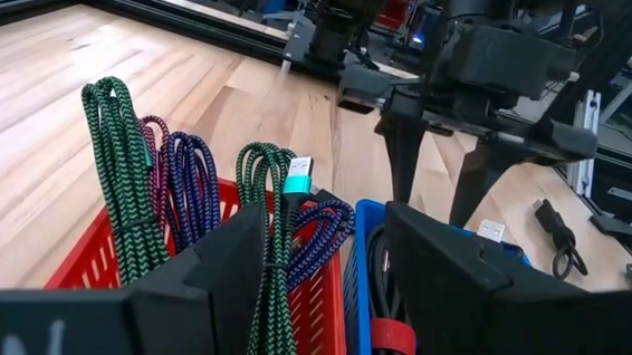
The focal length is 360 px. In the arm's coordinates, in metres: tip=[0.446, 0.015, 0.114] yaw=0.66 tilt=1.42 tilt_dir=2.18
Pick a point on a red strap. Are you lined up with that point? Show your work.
Red strap: pixel (392, 333)
Where the gripper would land, going straight down: (275, 339)
Gap right in the picture ≈ 0.055 m
Gap up in the picture ≈ 0.018 m
Picture right, in the arm's axes = (cos(yaw), sin(yaw)) = (cos(0.66), sin(0.66)) = (0.790, 0.613)
Picture up, in the arm's axes = (-sin(yaw), cos(yaw)) = (-0.613, 0.790)
Move = gap right × picture right + gap up × picture up = 0.055 × (0.790, 0.613) + 0.018 × (-0.613, 0.790) = (0.032, 0.048) m
Target = tip + move = (0.446, 0.015) + (0.032, 0.048) = (0.478, 0.063) m
Length of the move = √(0.032² + 0.048²) = 0.058 m
Lined up (within 0.02 m)? 0.058 ≥ 0.02, so no
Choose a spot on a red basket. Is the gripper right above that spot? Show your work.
Red basket: pixel (86, 270)
Where the gripper would land, going straight down: (275, 339)
Gap right in the picture ≈ -0.079 m
Gap up in the picture ≈ 0.020 m
Picture right, in the arm's axes = (cos(yaw), sin(yaw)) = (cos(0.66), sin(0.66)) = (0.790, 0.613)
Picture up, in the arm's axes = (-sin(yaw), cos(yaw)) = (-0.613, 0.790)
Move = gap right × picture right + gap up × picture up = -0.079 × (0.790, 0.613) + 0.020 × (-0.613, 0.790) = (-0.075, -0.033) m
Target = tip + move = (0.446, 0.015) + (-0.075, -0.033) = (0.371, -0.018) m
Length of the move = √((-0.075)² + (-0.033)²) = 0.082 m
Lined up (within 0.02 m)? 0.082 ≥ 0.02, so no
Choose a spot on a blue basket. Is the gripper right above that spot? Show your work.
Blue basket: pixel (370, 209)
Where the gripper would land, going straight down: (275, 339)
Gap right in the picture ≈ 0.053 m
Gap up in the picture ≈ 0.092 m
Picture right, in the arm's axes = (cos(yaw), sin(yaw)) = (cos(0.66), sin(0.66)) = (0.790, 0.613)
Picture up, in the arm's axes = (-sin(yaw), cos(yaw)) = (-0.613, 0.790)
Move = gap right × picture right + gap up × picture up = 0.053 × (0.790, 0.613) + 0.092 × (-0.613, 0.790) = (-0.015, 0.105) m
Target = tip + move = (0.446, 0.015) + (-0.015, 0.105) = (0.431, 0.120) m
Length of the move = √((-0.015)² + 0.105²) = 0.106 m
Lined up (within 0.02 m)? 0.106 ≥ 0.02, so no
